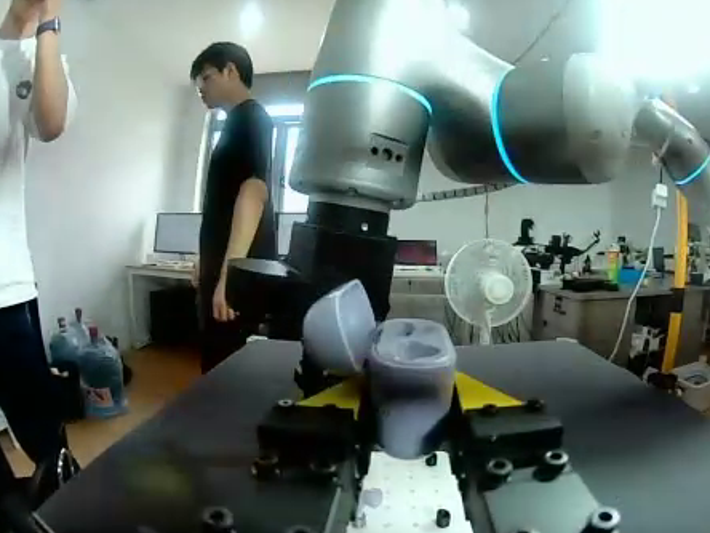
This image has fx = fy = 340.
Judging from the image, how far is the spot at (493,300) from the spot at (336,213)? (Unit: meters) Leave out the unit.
0.949
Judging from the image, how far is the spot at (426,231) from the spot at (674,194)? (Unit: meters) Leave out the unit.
2.605
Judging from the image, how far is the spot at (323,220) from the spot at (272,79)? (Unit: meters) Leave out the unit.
3.141
